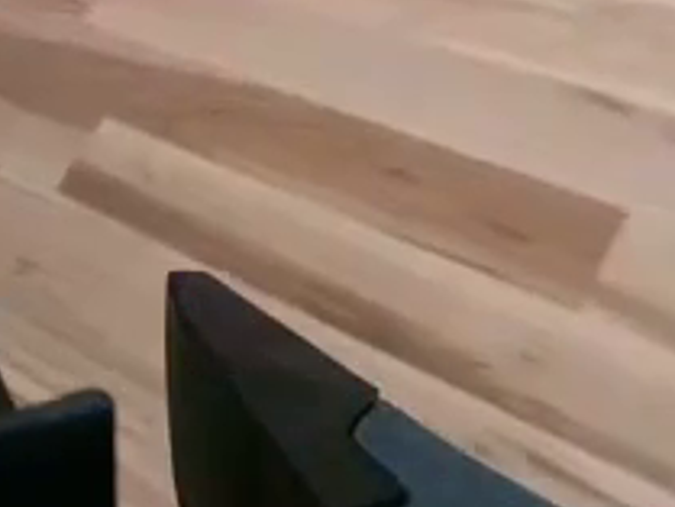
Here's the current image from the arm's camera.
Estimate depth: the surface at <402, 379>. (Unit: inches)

That's 16.2 inches.

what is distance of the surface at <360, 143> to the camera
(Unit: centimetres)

The surface at <360, 143> sits about 45.8 centimetres away.

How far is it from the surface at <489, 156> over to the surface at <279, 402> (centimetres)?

approx 36.8 centimetres

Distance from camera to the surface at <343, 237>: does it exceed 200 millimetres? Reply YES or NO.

YES

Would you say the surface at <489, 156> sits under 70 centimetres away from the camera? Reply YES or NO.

YES

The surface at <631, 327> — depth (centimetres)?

40.2 centimetres from the camera.

